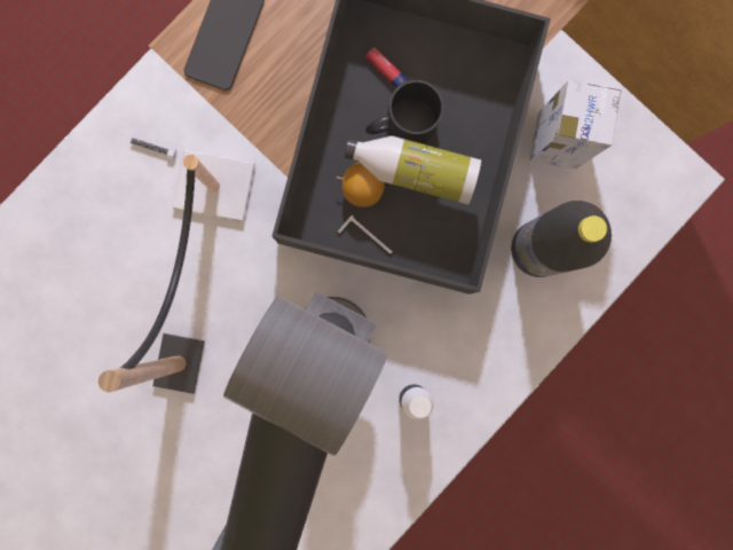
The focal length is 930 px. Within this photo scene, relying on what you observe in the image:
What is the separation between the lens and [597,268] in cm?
142.0

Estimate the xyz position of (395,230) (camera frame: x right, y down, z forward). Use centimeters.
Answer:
(4.4, -6.7, 141.2)

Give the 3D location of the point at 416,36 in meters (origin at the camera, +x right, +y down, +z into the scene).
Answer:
(0.076, -0.366, 1.427)

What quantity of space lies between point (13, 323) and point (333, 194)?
0.519 meters

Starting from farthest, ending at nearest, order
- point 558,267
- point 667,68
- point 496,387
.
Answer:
point 667,68, point 496,387, point 558,267

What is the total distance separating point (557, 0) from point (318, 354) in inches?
38.39

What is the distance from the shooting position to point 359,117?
141.9cm

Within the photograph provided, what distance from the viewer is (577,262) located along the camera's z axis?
1172mm

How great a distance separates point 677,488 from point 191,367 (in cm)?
139.8

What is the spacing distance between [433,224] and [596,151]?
26.8cm

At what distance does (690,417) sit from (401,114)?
1.276 metres

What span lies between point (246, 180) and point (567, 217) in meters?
0.498

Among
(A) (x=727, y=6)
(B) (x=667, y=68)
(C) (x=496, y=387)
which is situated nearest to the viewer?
(C) (x=496, y=387)

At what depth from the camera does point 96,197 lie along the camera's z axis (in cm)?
140.7

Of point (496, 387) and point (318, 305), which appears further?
point (496, 387)

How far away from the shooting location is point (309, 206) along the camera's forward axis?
141.1cm

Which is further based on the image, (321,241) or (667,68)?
(667,68)

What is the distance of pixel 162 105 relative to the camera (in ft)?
4.647

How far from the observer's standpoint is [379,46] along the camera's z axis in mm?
1425

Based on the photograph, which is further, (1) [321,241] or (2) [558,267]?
(1) [321,241]

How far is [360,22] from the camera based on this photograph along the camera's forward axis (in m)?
1.426

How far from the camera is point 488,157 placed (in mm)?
1421

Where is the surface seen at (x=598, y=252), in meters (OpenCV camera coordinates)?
(0.290, -0.028, 1.163)
